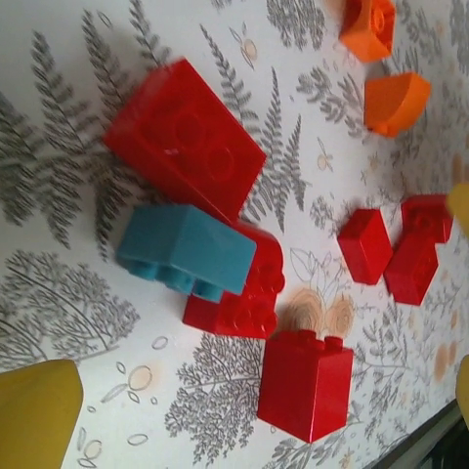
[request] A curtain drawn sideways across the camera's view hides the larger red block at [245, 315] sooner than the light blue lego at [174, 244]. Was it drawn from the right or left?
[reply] Right
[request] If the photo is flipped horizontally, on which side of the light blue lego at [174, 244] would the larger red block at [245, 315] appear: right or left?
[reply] Left
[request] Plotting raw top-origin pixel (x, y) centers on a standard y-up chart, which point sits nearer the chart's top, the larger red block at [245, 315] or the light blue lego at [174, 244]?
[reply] The larger red block
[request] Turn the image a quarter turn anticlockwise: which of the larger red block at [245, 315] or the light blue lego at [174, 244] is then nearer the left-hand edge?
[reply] The light blue lego
